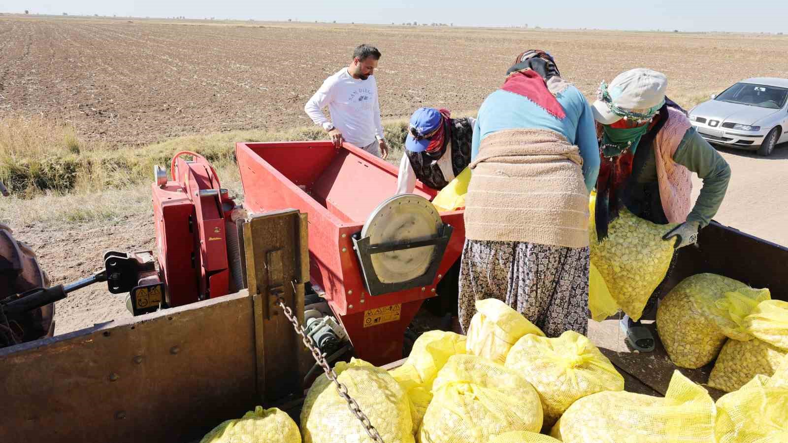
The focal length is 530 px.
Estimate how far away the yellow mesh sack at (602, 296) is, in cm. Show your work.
Edges: (590, 263), (614, 315)
Actual size ≈ 32.8 cm
Size in the image = √((614 − 590)² + (315 − 263)²) = 57 px
Distance from the camera = focal length × actual size / size in the image = 530 × 32.8 / 57 = 305.0 cm
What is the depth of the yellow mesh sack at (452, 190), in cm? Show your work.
Edges: (432, 203), (470, 170)
Actual size ≈ 30.7 cm
Size in the image = √((470 − 432)² + (203 − 170)²) = 50 px
Distance from the camera = focal length × actual size / size in the image = 530 × 30.7 / 50 = 325.4 cm
